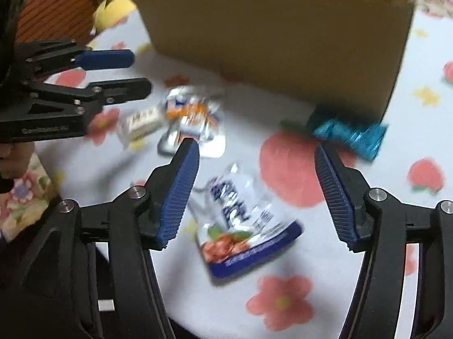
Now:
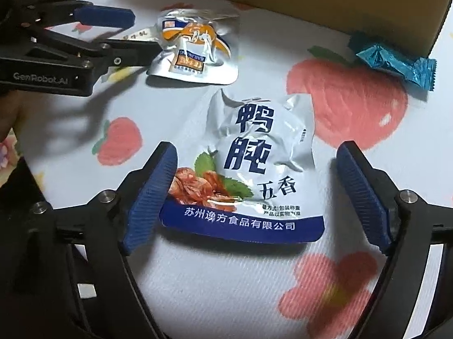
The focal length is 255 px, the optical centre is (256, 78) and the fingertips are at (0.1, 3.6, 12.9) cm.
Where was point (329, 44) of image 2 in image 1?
[296, 117]
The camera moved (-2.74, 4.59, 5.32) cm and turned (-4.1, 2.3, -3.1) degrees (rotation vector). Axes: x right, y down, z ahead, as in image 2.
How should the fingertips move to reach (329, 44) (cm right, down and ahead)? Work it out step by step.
Same point in image 1: (296, 117)
Lens distortion: small
Corrected for the turn = (296, 117) rotated by (4.1, -2.3, 3.1) degrees = (284, 100)
Disparity in y = 100 − 44 = 56 px
Pixels from centre = 100 − 78 = 22 px
Depth = (focal length × move down − pixels from centre × move ahead) / disparity = (255 × 4.59 − 22 × 5.32) / 56 = (1170.45 − 117.04) / 56 = 1053.41 / 56 = 18.8 cm
Right of the camera ≈ 5.6 cm
Down from the camera ≈ -2.6 cm
Offset = (right, down, depth) − fingertips = (5.6, -2.6, 18.8) − (0.1, 3.6, 12.9) = (5.5, -6.2, 5.9) cm
Would the fingertips close on that exact spot? no
